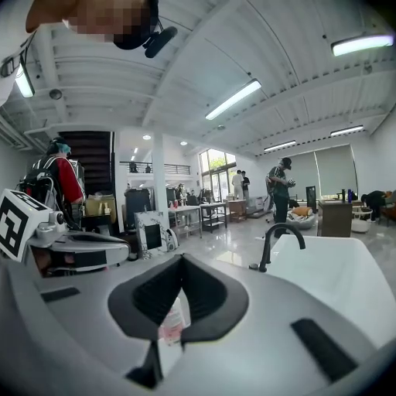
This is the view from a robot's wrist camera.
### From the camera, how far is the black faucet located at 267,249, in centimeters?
About 55.9 cm

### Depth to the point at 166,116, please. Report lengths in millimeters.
About 2359 mm

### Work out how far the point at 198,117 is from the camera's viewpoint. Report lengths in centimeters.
About 258.6 cm

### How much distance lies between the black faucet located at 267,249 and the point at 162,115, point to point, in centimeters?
About 303.6 cm

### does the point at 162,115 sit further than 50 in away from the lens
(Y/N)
Y

